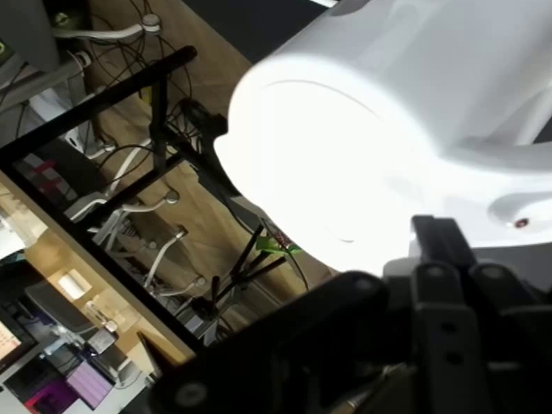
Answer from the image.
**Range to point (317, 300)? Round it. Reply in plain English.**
The depth of point (317, 300) is 5 inches.

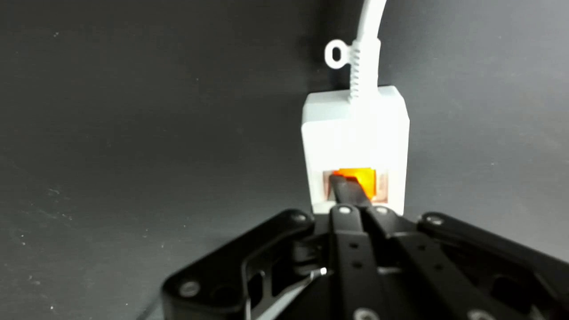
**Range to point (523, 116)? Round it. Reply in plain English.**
The depth of point (523, 116) is 7 inches.

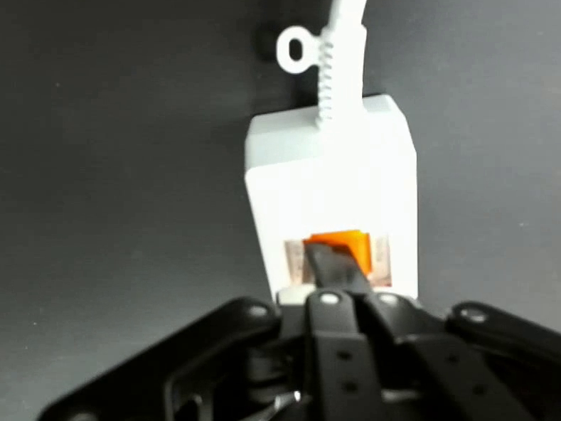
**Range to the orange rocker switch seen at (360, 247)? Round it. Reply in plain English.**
The depth of the orange rocker switch seen at (360, 247) is 7 inches.

